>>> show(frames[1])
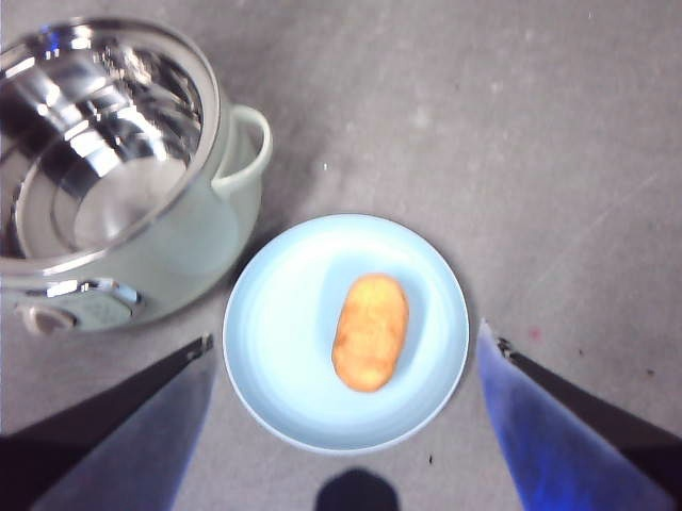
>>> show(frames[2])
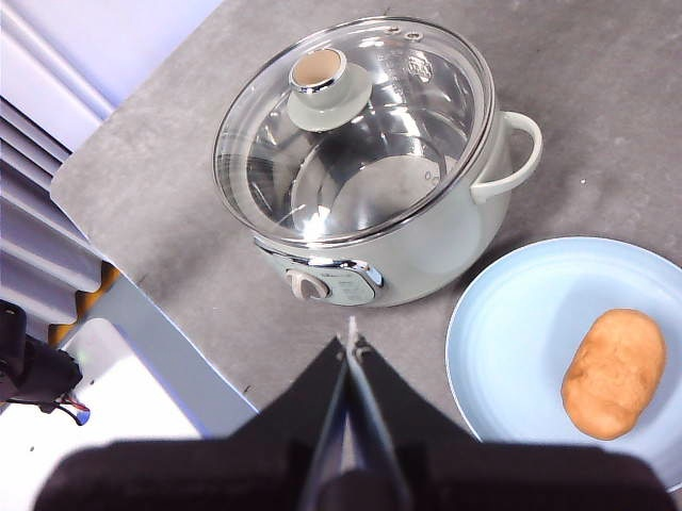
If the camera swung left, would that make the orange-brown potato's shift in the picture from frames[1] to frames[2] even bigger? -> Yes.
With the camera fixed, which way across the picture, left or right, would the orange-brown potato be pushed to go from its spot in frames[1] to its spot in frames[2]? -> Right.
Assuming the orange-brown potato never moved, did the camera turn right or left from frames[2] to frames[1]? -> Right.
